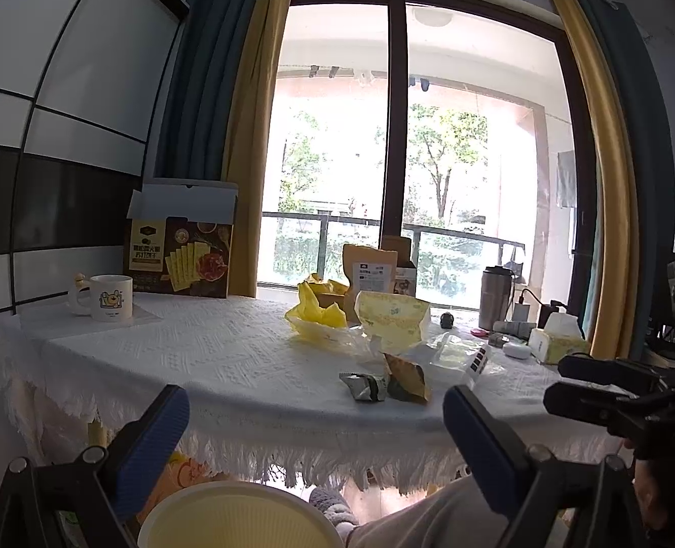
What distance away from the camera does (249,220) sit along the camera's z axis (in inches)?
36.66

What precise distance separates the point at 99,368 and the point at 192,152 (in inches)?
31.03

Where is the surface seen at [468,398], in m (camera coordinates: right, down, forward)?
(0.046, 0.042, 0.094)

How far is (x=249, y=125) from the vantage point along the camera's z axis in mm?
888

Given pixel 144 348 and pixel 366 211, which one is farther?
pixel 366 211

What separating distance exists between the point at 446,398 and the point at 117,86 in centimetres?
113.6

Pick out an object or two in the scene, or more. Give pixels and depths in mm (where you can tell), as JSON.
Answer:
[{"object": "cracker box", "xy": [180, 256], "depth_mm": 803}, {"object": "pale yellow waste bin", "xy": [238, 545]}, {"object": "brown-orange snack wrapper", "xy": [408, 383], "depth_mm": 354}, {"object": "small silver-black wrapper", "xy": [364, 386], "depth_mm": 354}, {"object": "yellow patterned pack", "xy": [390, 315], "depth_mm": 508}, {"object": "mug", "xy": [109, 297], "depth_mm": 487}]

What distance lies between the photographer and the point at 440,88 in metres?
2.217

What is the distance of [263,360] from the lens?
0.448 metres

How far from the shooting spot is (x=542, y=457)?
0.061 metres

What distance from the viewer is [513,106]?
2147 millimetres

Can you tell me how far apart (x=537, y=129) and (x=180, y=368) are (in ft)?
9.665

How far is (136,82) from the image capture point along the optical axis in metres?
0.753

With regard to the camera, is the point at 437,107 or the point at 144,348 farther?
the point at 437,107

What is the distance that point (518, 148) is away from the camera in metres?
2.240

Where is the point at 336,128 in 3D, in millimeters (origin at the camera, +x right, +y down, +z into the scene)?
(10, -1236, 2438)

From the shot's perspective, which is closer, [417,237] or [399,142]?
[399,142]

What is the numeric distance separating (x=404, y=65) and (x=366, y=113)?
1.289m
